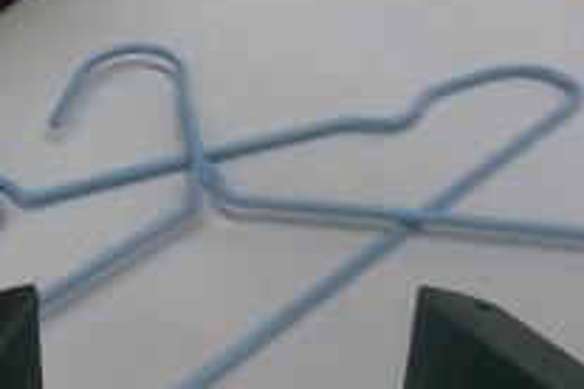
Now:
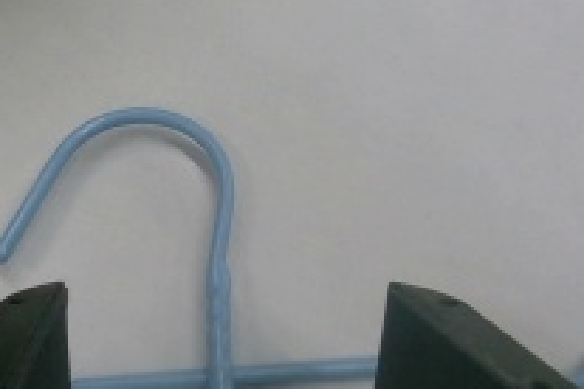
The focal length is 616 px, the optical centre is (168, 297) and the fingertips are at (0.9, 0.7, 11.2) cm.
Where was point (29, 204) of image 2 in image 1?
[66, 96]
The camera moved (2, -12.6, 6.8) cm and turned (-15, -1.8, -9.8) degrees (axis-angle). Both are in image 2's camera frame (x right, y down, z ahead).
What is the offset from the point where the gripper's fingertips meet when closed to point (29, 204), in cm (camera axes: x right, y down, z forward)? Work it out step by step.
Same point in image 1: (66, 96)
Lens distortion: small
With the camera's turn undone = (66, 96) rotated by (15, 1.8, 9.8) degrees = (129, -118)
Shift in y = -118 - 204 = -322 px
Pixels from centre = -118 - 297 = -415 px
Depth = (focal length * move down - pixels from centre * move ahead) / shift = (616 * (-12.6) - (-415) * 6.8) / (-322) = (-7761.6 - (-2822)) / (-322) = -4939.6 / (-322) = 15.3 cm
Right of the camera = (x - centre x) * depth / focal length = (29 - 168) * 15.3 / 616 = -3.5 cm
Down from the camera = (y - centre y) * depth / focal length = (204 - 297) * 15.3 / 616 = -2.3 cm
Offset = (right, down, depth) - fingertips = (-3.5, -2.3, 15.3) - (0.9, 0.7, 11.2) = (-4.4, -3.0, 4.1) cm
Between the fingers? no
